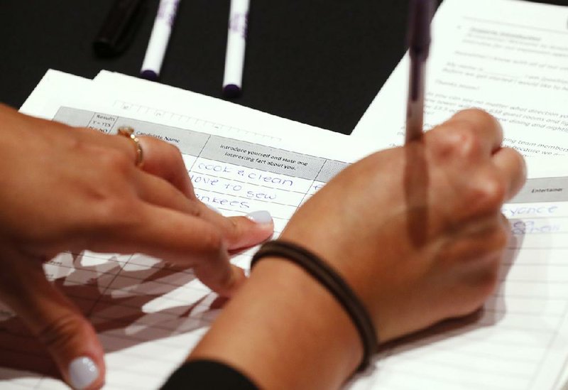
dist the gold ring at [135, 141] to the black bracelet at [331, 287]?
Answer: Just about 118 millimeters.
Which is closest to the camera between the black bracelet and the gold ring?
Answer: Pretty sure it's the black bracelet.
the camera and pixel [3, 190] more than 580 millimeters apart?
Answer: No
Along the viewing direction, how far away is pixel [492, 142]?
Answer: 420 millimeters or so.
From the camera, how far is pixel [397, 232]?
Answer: Approximately 393 millimeters.
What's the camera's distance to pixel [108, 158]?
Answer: 409 millimeters.
